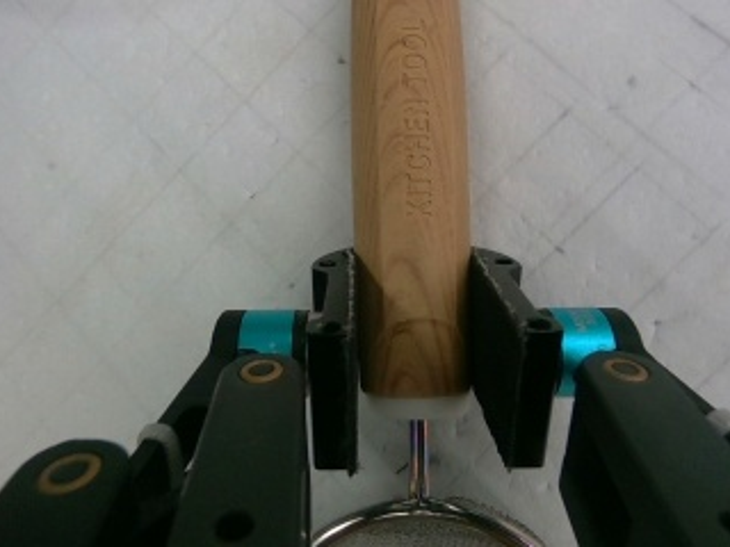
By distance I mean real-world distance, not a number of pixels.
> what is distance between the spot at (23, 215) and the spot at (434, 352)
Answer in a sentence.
It's about 114 millimeters.
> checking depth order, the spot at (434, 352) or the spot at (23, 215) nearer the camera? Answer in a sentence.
The spot at (434, 352) is in front.
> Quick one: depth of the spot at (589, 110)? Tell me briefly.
About 107 millimeters.
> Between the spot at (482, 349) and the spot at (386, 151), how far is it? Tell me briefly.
About 38 millimeters apart.
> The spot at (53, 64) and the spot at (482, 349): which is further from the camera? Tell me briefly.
the spot at (53, 64)
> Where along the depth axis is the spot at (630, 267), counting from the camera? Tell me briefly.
Estimated at 104 millimeters.
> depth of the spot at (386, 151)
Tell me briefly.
88 millimeters from the camera.
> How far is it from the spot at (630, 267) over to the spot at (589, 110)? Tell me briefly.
35 millimeters
